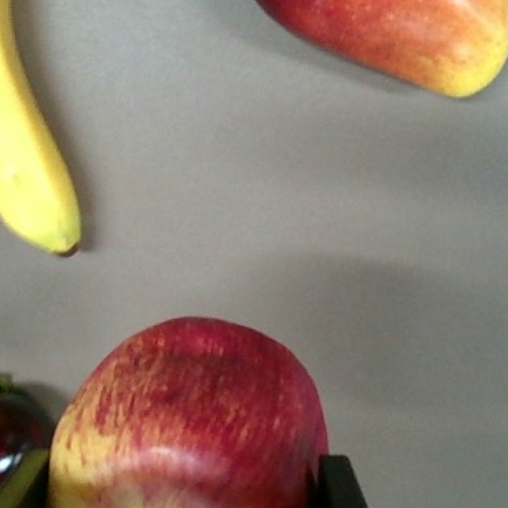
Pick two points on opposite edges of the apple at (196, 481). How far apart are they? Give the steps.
True span ≈ 5.6 cm
Edges: (49, 478), (313, 484)
Apparent span = √((313 - 49)² + (484 - 478)²) = 264 px
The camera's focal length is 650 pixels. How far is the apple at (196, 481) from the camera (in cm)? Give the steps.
Depth = focal length × true span / apparent span = 650 × 5.6 / 264 = 13.8 cm
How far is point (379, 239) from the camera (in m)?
0.30
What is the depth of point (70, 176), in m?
0.31
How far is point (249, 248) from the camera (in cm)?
31.0
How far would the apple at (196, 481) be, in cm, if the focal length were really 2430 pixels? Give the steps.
Depth = focal length × true span / apparent span = 2430 × 5.6 / 264 = 51.5 cm
